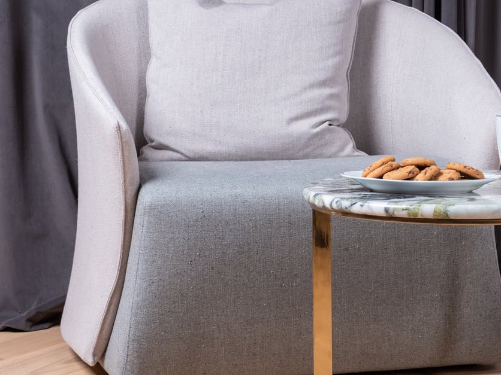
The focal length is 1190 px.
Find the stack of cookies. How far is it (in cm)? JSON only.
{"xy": [419, 170], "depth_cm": 155.2}
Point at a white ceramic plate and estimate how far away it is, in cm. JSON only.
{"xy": [420, 185], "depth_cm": 150.5}
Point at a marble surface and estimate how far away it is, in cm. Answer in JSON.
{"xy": [478, 201], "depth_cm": 145.4}
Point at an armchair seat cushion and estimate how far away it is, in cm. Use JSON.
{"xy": [263, 280], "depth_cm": 187.3}
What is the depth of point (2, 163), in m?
2.391
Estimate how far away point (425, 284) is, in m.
1.964
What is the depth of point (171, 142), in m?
2.181
